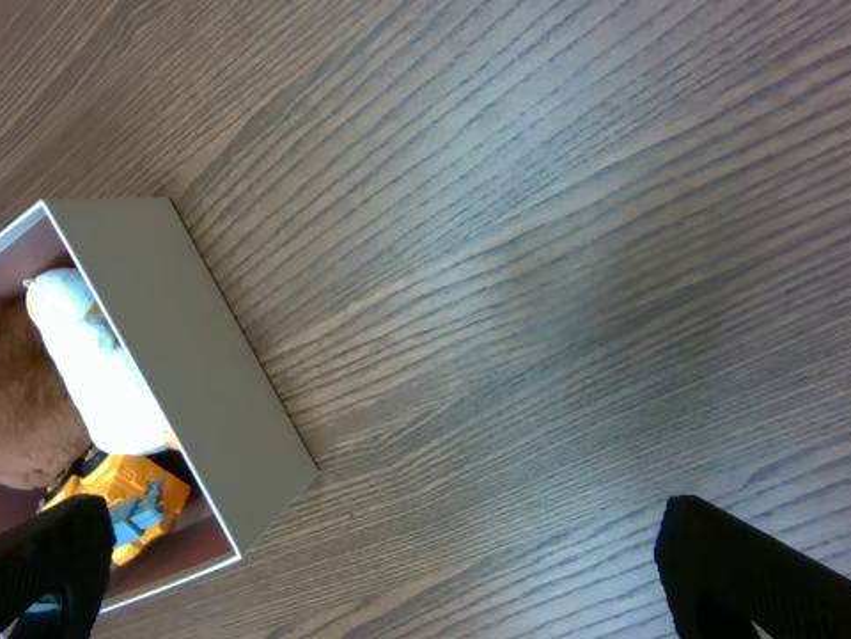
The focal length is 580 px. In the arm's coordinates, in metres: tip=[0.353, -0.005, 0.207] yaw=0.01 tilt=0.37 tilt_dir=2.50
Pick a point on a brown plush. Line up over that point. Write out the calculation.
Brown plush: pixel (0, 414)
Where the gripper would land: (501, 301)
Gap right in the picture ≈ -0.265 m
Gap up in the picture ≈ -0.066 m
Picture right, in the arm's axes = (cos(yaw), sin(yaw)) = (cos(0.01), sin(0.01)) = (1.000, 0.010)
Picture up, in the arm's axes = (-sin(yaw), cos(yaw)) = (-0.010, 1.000)
Move = gap right × picture right + gap up × picture up = -0.265 × (1.000, 0.010) + (-0.066) × (-0.010, 1.000) = (-0.264, -0.069) m
Goal = tip + move = (0.353, -0.005) + (-0.264, -0.069) = (0.089, -0.074) m
Length of the move = √((-0.264)² + (-0.069)²) = 0.273 m
Lined up already (within 0.02 m)? 0.273 ≥ 0.02, so no
